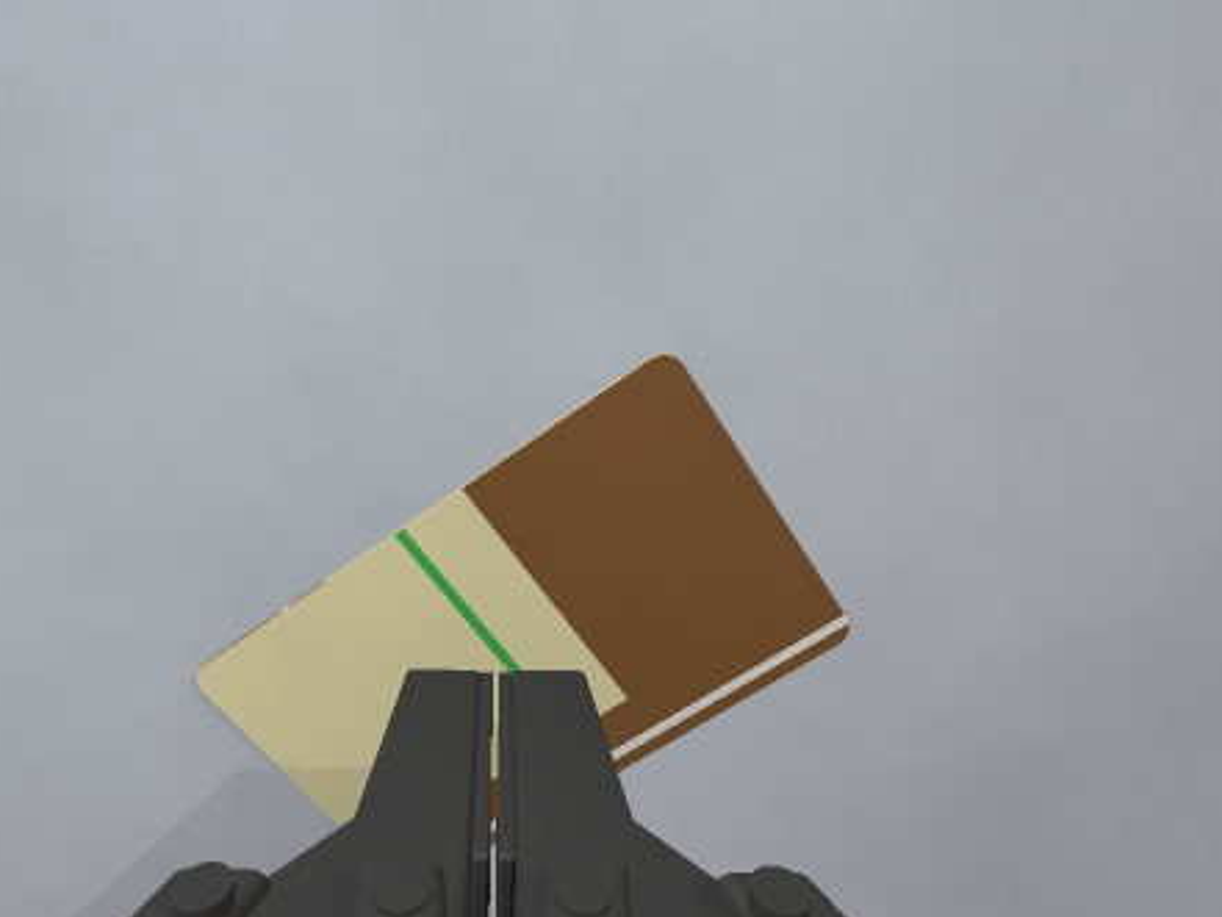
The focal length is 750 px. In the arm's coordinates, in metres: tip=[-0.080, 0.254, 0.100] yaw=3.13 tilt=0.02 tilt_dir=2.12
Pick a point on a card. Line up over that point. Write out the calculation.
Card: pixel (550, 580)
Going straight down, the gripper lands at: (494, 650)
Gap right in the picture ~ 0.008 m
Gap up in the picture ~ 0.012 m
Picture right, in the arm's axes = (cos(yaw), sin(yaw)) = (cos(3.13), sin(3.13)) = (-1.000, 0.012)
Picture up, in the arm's axes = (-sin(yaw), cos(yaw)) = (-0.012, -1.000)
Move = gap right * picture right + gap up * picture up = 0.008 * (-1.000, 0.012) + 0.012 * (-0.012, -1.000) = (-0.008, -0.012) m
Goal = tip + move = (-0.080, 0.254) + (-0.008, -0.012) = (-0.088, 0.242) m
Distance to move = sqrt((-0.008)**2 + (-0.012)**2) = 0.014 m
Lined up before the move (within 0.02 m)? 0.014 < 0.02, so yes
